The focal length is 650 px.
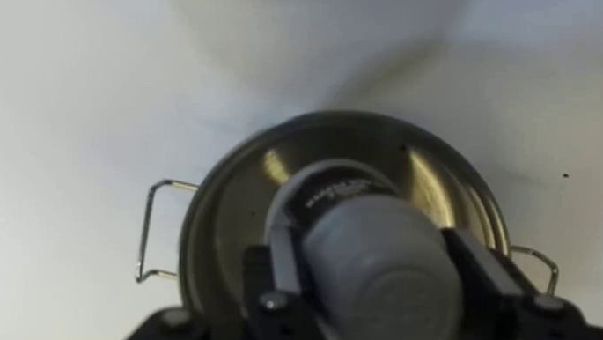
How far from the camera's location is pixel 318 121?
0.200 meters

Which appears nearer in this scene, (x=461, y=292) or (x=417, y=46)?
(x=461, y=292)

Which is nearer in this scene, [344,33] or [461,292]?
[461,292]

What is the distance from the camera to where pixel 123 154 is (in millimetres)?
233

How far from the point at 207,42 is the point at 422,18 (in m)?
0.073

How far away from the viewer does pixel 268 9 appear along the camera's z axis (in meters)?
0.222

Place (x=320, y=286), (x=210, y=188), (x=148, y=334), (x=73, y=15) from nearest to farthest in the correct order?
(x=148, y=334)
(x=320, y=286)
(x=210, y=188)
(x=73, y=15)

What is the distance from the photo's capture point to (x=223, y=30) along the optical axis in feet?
0.734

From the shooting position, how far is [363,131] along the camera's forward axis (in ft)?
0.664

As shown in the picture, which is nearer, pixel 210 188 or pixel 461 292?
pixel 461 292

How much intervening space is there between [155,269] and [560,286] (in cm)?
15.1

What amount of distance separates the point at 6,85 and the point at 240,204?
0.322 feet

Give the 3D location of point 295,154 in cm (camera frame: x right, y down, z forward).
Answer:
(-0.2, -0.5, 20.3)

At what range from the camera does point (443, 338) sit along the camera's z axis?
14.4 cm

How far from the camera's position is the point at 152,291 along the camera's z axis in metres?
0.245

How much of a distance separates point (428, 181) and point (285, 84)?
60mm

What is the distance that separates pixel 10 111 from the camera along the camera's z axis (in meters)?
0.229

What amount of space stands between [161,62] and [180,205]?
5.2cm

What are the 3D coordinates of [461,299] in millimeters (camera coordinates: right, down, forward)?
(37, 30, 150)

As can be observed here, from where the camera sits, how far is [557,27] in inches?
8.80

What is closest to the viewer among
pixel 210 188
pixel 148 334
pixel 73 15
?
pixel 148 334

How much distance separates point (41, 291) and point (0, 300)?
0.059 feet

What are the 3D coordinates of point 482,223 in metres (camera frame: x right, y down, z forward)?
(0.057, 0.017, 0.207)
